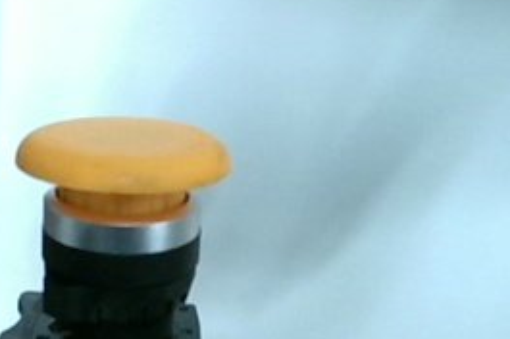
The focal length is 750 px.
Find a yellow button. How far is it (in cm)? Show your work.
Location: (110, 164)
Edges: (22, 168), (228, 168)
Apparent span = 228 - 22 = 206 px
Real span ~ 4.0 cm
Depth = focal length * real span / apparent span = 750 * 4.0 / 206 = 14.6 cm
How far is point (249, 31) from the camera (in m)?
0.26
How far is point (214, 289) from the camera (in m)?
0.29
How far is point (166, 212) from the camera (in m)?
0.14
